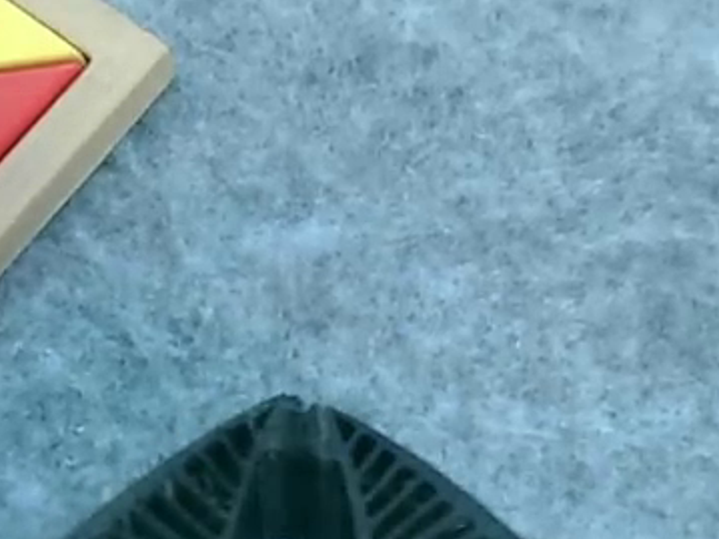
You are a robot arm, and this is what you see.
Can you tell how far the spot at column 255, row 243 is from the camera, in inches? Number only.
6.3
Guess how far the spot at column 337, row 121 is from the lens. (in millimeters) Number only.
166
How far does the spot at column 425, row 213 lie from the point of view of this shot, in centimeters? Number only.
16.0
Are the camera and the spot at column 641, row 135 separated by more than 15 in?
No.
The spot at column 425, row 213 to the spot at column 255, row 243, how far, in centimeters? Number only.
3.1
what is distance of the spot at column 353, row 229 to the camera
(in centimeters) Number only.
16.0
